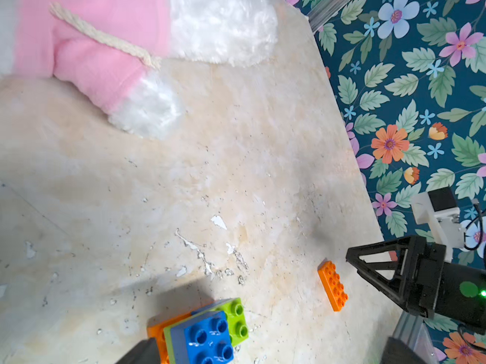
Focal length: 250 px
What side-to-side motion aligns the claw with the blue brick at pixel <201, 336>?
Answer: left by 4.7cm
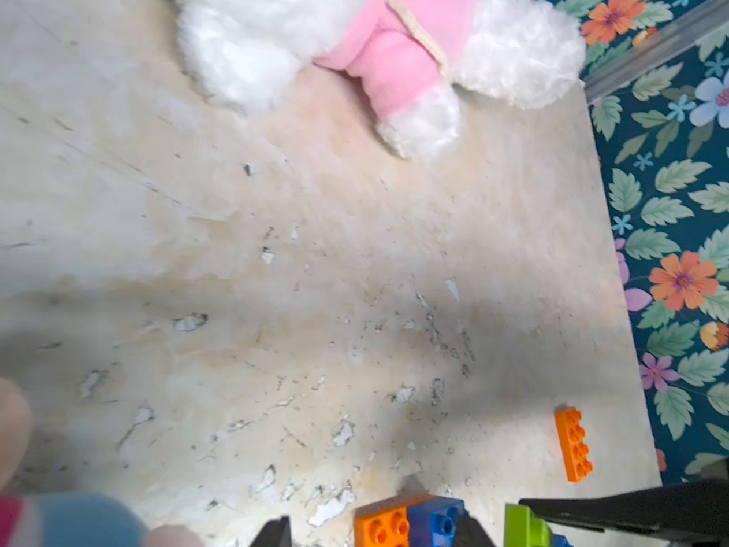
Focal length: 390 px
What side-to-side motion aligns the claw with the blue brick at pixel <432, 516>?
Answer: right by 3.1cm
